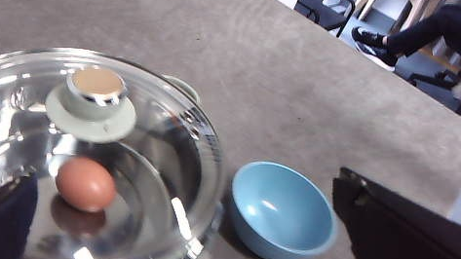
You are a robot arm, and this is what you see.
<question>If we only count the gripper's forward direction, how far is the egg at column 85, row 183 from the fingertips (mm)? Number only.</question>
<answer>234</answer>
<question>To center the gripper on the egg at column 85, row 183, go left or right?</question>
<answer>left</answer>
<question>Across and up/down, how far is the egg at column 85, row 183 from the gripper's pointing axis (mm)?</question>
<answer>left by 93, down by 145</answer>
